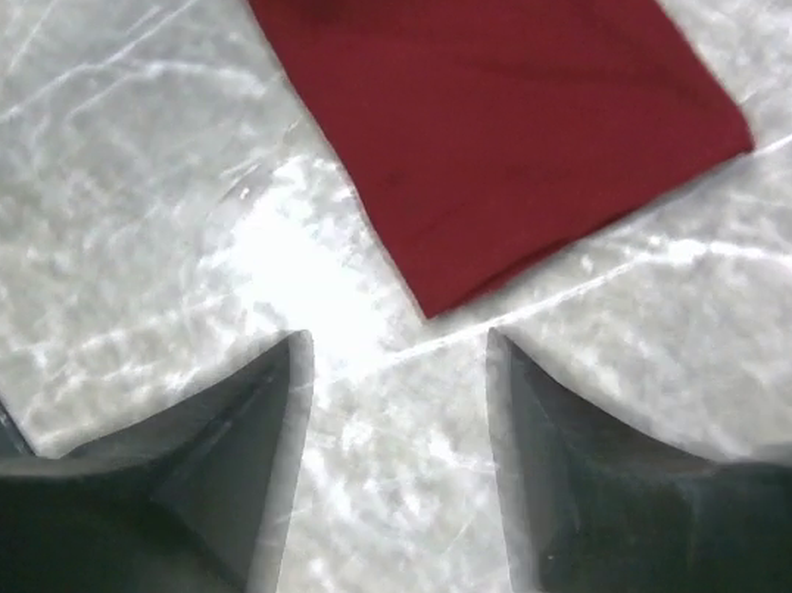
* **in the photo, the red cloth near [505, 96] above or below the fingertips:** above
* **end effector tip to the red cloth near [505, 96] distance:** 24.3 cm
